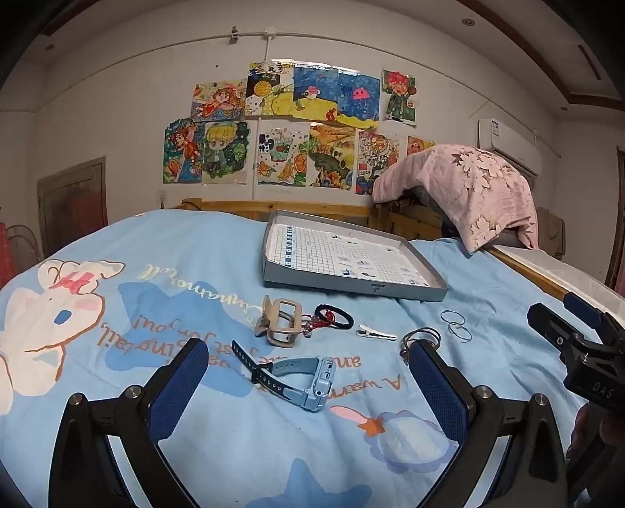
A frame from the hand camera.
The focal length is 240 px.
Q: What's the additional depth of the spot at pixel (x=249, y=288) compared with the watch seen at (x=301, y=381)?
Options: 139 mm | 644 mm | 299 mm | 1387 mm
A: 139 mm
Q: Range to the spot at pixel (x=322, y=233)?
Options: 303 mm | 1081 mm | 572 mm
A: 572 mm
Q: Does the camera see the spot at pixel (x=341, y=153) at a greater distance than the spot at pixel (x=442, y=451)?
Options: Yes | No
A: Yes
Q: Depth reading at the spot at pixel (x=424, y=440)?
Options: 90 mm | 244 mm | 148 mm | 402 mm
A: 148 mm
Q: Camera distance of the spot at pixel (x=479, y=380)?
Options: 90 mm | 138 mm | 213 mm
A: 213 mm
Q: What's the distance from my viewpoint to the spot at pixel (x=106, y=268)?
Options: 397 mm | 609 mm | 935 mm | 259 mm
A: 259 mm
Q: What's the straight distance from the spot at pixel (x=442, y=451) over to the watch seen at (x=301, y=381)?
Options: 227 mm | 155 mm
A: 155 mm
